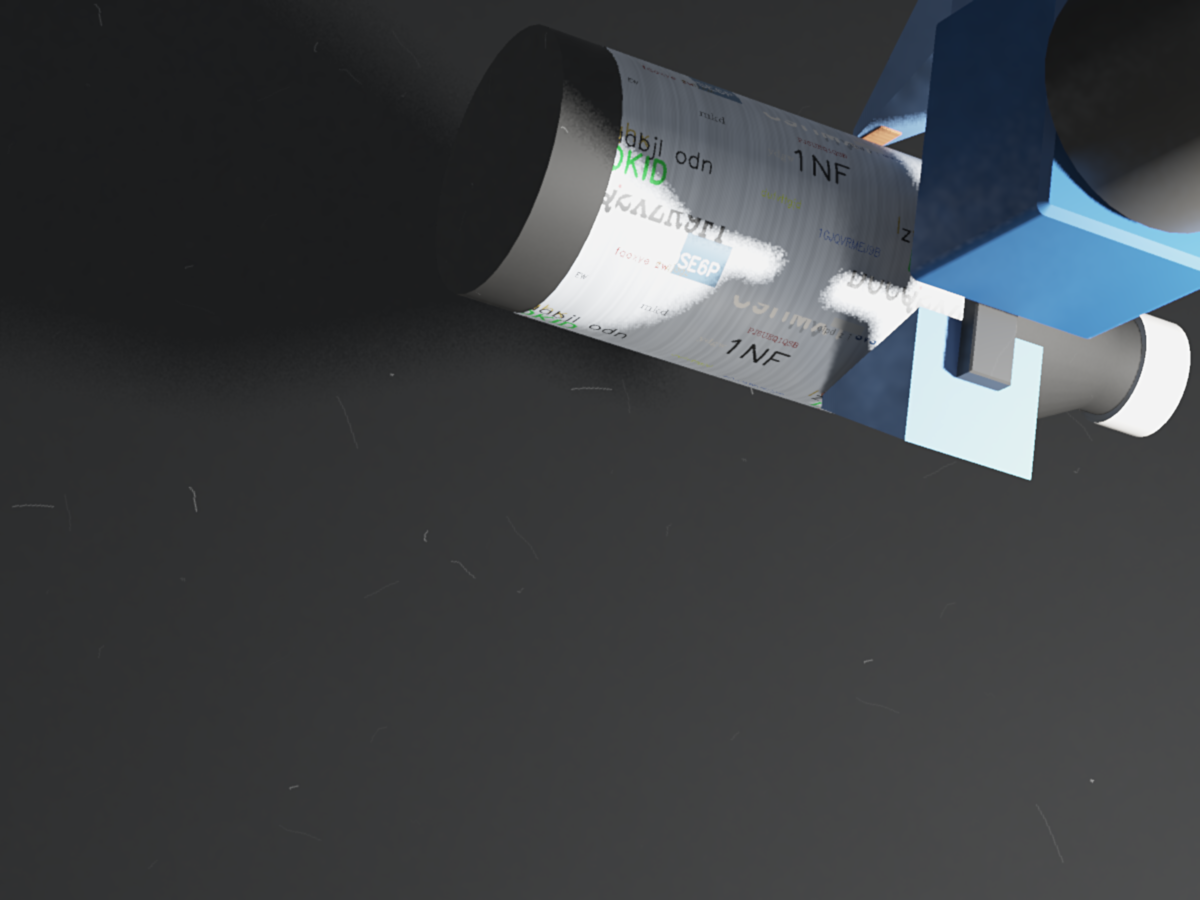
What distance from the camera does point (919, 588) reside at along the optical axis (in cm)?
102.2

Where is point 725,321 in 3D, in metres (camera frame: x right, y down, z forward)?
(0.029, -0.029, 0.733)

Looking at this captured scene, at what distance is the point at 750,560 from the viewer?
3.365 ft

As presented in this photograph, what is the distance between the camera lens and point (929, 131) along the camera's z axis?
0.697 m

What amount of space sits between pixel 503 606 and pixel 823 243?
31.4cm

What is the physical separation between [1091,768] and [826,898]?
94mm

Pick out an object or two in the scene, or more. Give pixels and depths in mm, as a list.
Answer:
- bottle (723, 234): 722 mm

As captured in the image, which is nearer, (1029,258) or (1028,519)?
(1029,258)

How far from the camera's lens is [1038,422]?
1.045m

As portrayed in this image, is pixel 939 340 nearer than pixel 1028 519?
Yes

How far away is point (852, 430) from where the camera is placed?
1.043 meters

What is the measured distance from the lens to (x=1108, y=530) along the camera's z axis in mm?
1030

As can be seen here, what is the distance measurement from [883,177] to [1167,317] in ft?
1.105

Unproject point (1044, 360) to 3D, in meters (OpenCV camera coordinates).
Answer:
(0.106, -0.021, 0.763)

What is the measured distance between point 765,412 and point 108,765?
24.0cm

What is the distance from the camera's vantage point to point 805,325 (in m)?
0.737

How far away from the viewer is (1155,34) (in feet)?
2.027

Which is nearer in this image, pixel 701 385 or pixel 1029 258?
pixel 1029 258
